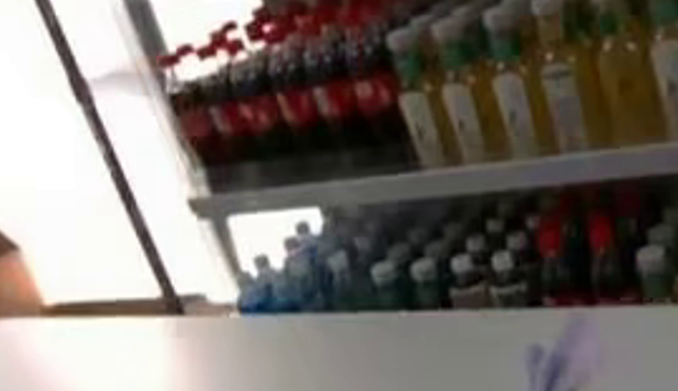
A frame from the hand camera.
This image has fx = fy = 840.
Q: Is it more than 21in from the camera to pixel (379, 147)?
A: Yes.
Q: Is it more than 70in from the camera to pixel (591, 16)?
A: No.
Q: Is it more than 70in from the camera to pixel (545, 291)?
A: No.
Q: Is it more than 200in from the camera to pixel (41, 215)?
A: No.
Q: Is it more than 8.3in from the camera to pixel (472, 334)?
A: Yes.
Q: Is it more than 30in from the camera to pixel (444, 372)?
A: No.
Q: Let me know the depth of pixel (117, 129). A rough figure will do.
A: 99in.
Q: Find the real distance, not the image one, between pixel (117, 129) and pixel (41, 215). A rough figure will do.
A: 22in.
